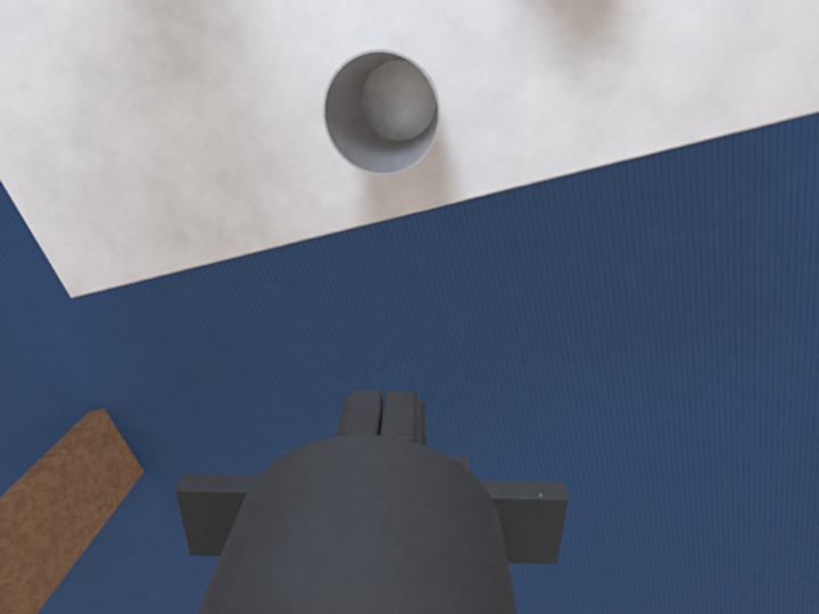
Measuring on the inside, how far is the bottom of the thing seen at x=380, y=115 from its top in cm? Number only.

12

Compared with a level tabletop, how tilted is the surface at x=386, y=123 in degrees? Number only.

0

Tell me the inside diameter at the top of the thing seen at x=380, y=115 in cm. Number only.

8

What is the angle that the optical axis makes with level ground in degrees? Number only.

64

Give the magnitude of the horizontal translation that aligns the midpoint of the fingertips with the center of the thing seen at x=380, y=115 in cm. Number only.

8

